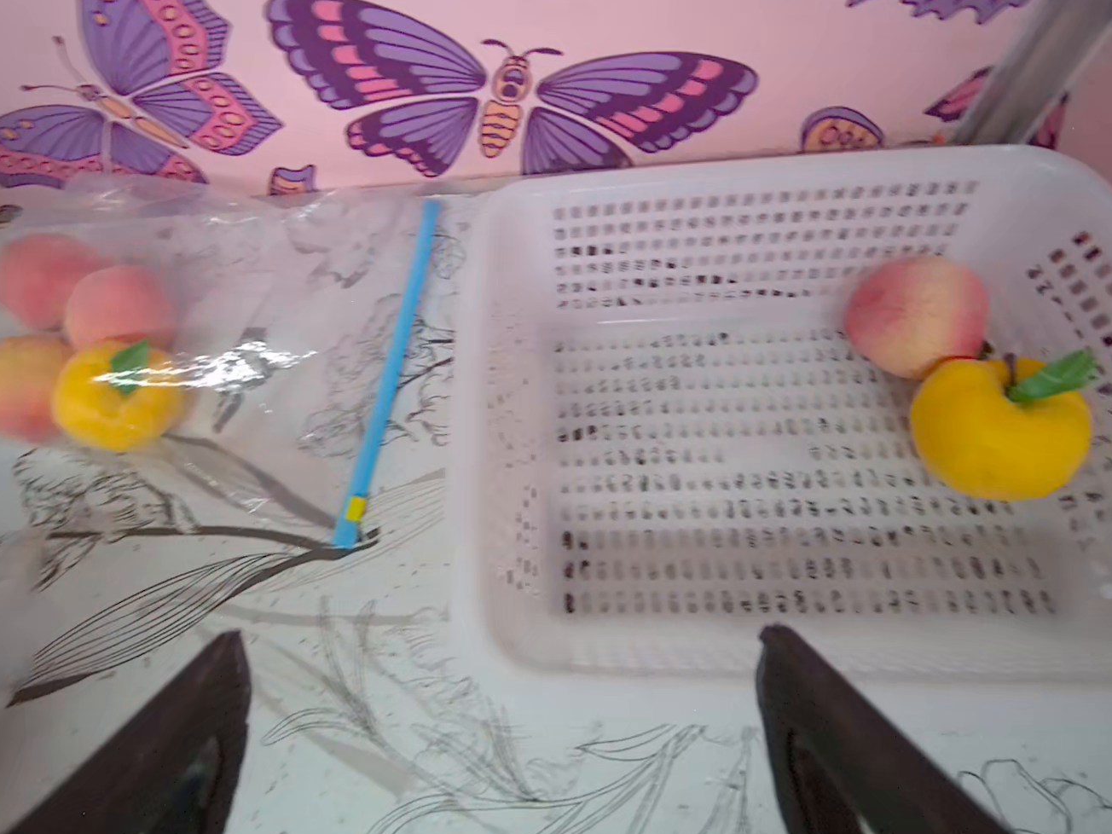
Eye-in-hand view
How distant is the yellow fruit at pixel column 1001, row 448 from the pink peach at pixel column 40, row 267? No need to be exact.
24 inches.
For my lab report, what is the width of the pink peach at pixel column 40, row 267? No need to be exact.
2 inches.
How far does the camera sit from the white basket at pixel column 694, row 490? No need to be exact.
14 inches.
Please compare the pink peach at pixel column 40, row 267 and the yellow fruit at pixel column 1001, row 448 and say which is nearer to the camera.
The yellow fruit.
